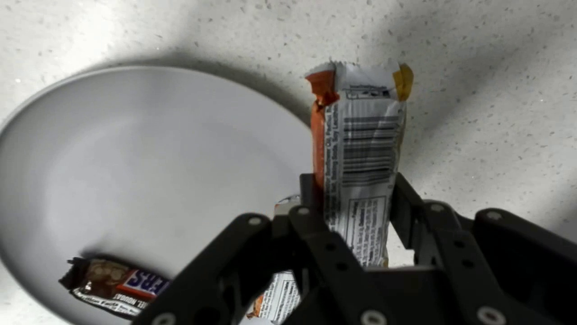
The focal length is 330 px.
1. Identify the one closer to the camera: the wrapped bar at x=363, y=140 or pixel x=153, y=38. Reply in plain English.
the wrapped bar at x=363, y=140
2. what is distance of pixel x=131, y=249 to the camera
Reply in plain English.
Roughly 10.3 in from the viewpoint.
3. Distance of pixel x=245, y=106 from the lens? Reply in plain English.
It's roughly 8.0 in from the lens.
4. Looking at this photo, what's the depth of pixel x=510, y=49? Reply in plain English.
The camera is 8.2 in from pixel x=510, y=49.
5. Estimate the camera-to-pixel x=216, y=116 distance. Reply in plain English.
Estimated at 8.4 in.
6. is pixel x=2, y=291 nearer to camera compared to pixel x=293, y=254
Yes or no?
no
